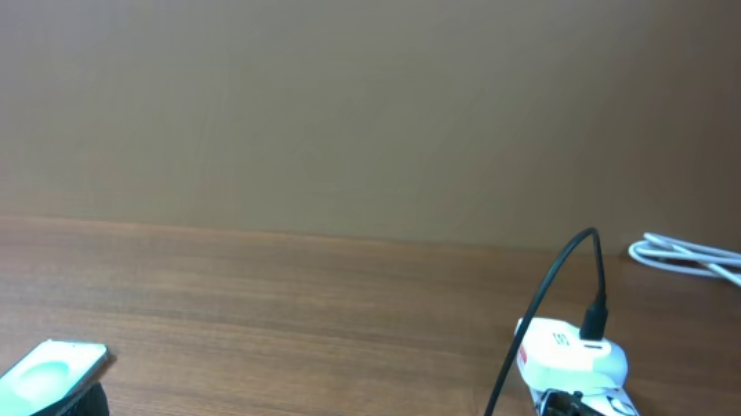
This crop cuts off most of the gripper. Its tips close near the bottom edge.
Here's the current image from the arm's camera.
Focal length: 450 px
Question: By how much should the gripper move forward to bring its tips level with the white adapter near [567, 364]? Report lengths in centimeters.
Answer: 18.4 centimeters

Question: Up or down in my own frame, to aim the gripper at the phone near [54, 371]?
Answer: Down

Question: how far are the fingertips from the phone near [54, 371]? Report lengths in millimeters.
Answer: 362 millimeters

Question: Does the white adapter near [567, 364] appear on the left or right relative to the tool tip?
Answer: Right

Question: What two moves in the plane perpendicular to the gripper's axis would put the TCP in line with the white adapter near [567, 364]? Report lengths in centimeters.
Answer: Right 17.2 centimeters; down 13.6 centimeters

